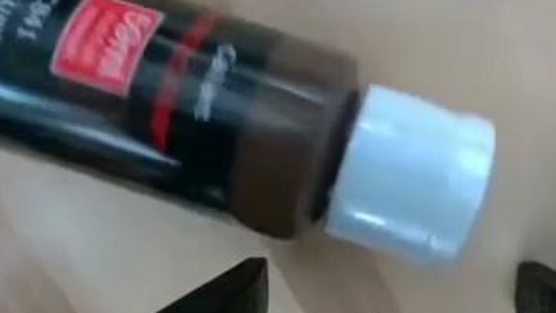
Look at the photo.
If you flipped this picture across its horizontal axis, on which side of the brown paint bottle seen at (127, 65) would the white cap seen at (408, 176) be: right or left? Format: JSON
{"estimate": "right"}
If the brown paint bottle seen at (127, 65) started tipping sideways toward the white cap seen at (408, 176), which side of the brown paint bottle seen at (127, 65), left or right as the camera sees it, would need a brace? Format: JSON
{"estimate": "right"}
